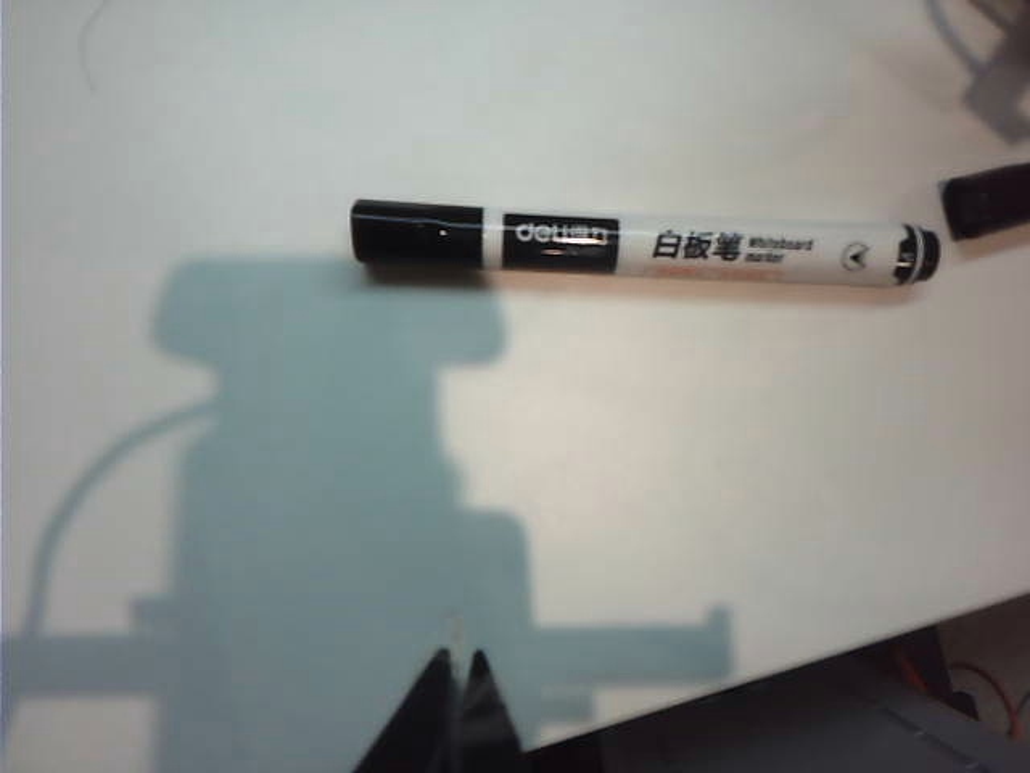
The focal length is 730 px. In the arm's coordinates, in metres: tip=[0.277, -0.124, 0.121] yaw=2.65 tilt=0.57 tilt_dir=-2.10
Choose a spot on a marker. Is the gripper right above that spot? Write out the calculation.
Marker: at (391, 232)
Where the gripper would land: (482, 559)
Error right in the picture ~ -0.023 m
Error up in the picture ~ 0.079 m
Picture right, in the arm's axes = (cos(yaw), sin(yaw)) = (cos(2.65), sin(2.65)) = (-0.882, 0.472)
Picture up, in the arm's axes = (-sin(yaw), cos(yaw)) = (-0.472, -0.882)
Move = error right * picture right + error up * picture up = -0.023 * (-0.882, 0.472) + 0.079 * (-0.472, -0.882) = (-0.017, -0.081) m
Target = tip + move = (0.277, -0.124) + (-0.017, -0.081) = (0.260, -0.205) m
Distance to move = sqrt((-0.017)**2 + (-0.081)**2) = 0.083 m
Lined up (within 0.02 m)? 0.083 >= 0.02, so no
